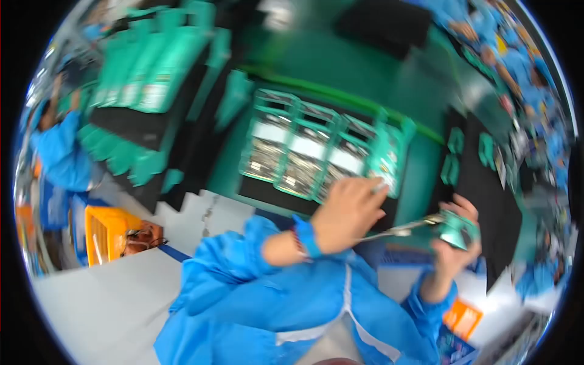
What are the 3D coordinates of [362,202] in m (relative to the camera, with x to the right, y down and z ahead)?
(0.098, 0.029, 0.282)

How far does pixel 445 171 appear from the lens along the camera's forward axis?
14.24 inches

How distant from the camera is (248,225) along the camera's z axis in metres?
0.336

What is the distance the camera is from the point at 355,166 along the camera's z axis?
14.37 inches

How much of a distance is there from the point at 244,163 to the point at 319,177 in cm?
14.9

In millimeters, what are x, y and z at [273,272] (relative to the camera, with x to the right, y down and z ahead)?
(-44, 150, 289)

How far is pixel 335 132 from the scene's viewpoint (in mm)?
337

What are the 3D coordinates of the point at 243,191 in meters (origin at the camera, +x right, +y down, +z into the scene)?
(-0.118, 0.017, 0.379)

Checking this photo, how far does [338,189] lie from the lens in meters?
0.309

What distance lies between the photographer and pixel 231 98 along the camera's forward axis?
0.305 m

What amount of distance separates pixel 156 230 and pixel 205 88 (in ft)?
4.000

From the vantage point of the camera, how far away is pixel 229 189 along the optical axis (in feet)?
1.289

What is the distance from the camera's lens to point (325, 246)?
28.0 centimetres

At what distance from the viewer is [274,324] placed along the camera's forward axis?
17.4 cm
